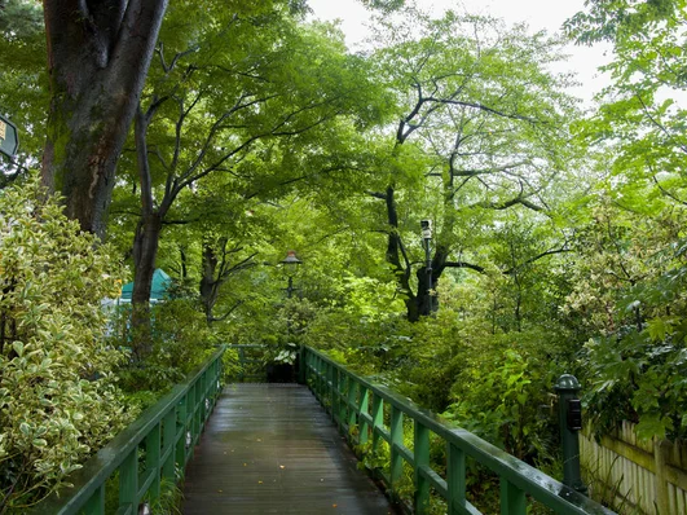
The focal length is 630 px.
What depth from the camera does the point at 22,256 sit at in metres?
2.55

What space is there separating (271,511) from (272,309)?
58.4 feet

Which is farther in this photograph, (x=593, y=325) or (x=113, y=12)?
(x=593, y=325)

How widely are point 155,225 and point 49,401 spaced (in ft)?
29.2

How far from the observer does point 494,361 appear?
21.2ft

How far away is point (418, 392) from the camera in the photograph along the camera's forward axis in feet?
24.5

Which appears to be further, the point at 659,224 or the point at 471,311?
the point at 471,311

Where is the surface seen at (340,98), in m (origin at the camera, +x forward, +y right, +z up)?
(11.35, -0.05, 2.84)

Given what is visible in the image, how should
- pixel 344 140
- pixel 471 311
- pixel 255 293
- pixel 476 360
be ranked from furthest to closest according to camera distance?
pixel 255 293 > pixel 344 140 > pixel 471 311 > pixel 476 360

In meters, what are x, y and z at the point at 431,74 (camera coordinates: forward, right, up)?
(17.94, 2.49, 5.18)

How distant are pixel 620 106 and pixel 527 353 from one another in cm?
944

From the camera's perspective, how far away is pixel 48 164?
4708 mm

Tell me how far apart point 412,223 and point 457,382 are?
471 inches

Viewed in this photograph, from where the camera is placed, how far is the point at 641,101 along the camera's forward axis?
540 inches

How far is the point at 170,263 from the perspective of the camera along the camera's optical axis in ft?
71.8

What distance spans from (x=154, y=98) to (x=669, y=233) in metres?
8.10

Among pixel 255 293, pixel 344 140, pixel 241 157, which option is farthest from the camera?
pixel 255 293

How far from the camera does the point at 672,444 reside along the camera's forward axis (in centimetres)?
473

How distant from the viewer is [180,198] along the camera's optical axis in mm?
15099

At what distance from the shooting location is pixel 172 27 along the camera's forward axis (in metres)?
9.27

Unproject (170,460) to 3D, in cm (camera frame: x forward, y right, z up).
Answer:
(551, -152, -177)

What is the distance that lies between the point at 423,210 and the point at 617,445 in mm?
13864

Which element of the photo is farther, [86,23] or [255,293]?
[255,293]
